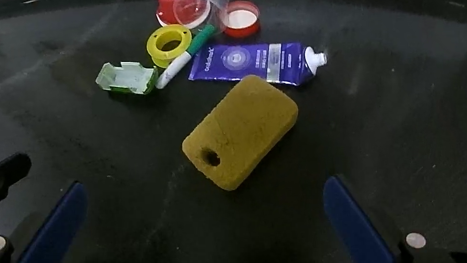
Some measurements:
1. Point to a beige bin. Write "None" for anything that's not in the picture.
None
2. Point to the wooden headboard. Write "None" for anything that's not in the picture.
None
3. Determine the length of the sponge. Write "None" for anything that's not in the picture.
10.6 centimetres
4. Locate the counter and estimate the distance from the camera (cm). Write "None" for anything that's not in the picture.
(397, 97), 27.6 centimetres
